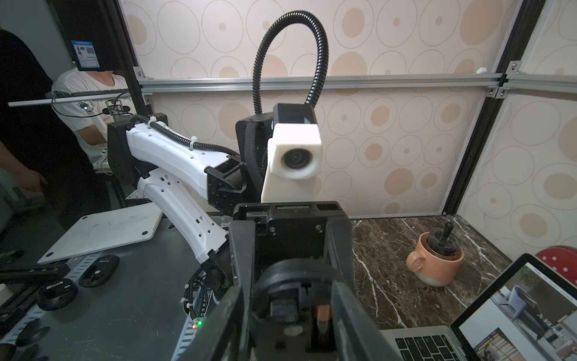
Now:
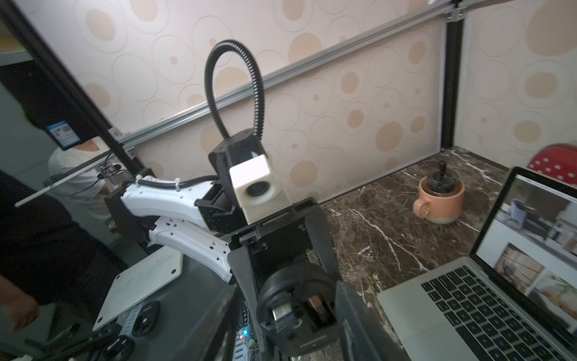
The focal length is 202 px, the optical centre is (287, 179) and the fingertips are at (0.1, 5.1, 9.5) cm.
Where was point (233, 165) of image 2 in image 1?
[281, 122]
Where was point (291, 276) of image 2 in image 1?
[310, 268]
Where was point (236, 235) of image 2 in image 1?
[244, 208]
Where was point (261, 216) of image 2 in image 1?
[278, 199]
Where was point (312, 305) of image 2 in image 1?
[317, 316]
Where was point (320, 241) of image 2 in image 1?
[339, 249]
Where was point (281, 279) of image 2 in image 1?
[296, 267]
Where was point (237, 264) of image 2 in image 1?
[240, 235]
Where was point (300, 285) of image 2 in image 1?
[319, 284]
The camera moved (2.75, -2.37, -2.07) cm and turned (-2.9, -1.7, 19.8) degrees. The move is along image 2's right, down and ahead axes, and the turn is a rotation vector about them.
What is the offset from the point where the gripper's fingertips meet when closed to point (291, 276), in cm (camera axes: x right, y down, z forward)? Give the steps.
Same point in image 1: (310, 268)
Lens distortion: small
Corrected for the turn = (310, 268) rotated by (2.9, 1.7, -19.8) degrees = (342, 243)
Parallax in x = 342 − 291 = 51 px
Pixels from centre = 342 − 287 = 55 px
Depth = (focal length × move right − pixels from centre × move ahead) ÷ parallax = (202 × 2.75 − 55 × (-2.07)) ÷ 51 = (555.5 − (-113.85)) ÷ 51 = 669.35 ÷ 51 = 13.1 cm
Right of the camera ≈ 0.2 cm
Down from the camera ≈ 5.9 cm
Offset = (right, down, depth) − fingertips = (0.2, 5.9, 13.1) − (0.1, 5.1, 9.5) = (0.1, 0.8, 3.6) cm
Between the fingers? no
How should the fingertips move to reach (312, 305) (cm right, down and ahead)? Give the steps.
Same point in image 1: (317, 316)
Lens distortion: small
Corrected for the turn = (317, 316) rotated by (2.9, 1.7, -19.8) degrees = (364, 284)
Parallax in x = 364 − 312 = 52 px
Pixels from centre = 364 − 287 = 77 px
Depth = (focal length × move right − pixels from centre × move ahead) ÷ parallax = (202 × 2.75 − 77 × (-2.07)) ÷ 52 = (555.5 − (-159.39)) ÷ 52 = 714.89 ÷ 52 = 13.7 cm
Right of the camera ≈ 1.7 cm
Down from the camera ≈ 7.9 cm
Offset = (right, down, depth) − fingertips = (1.7, 7.9, 13.7) − (0.1, 5.1, 9.5) = (1.6, 2.8, 4.2) cm
Between the fingers? no
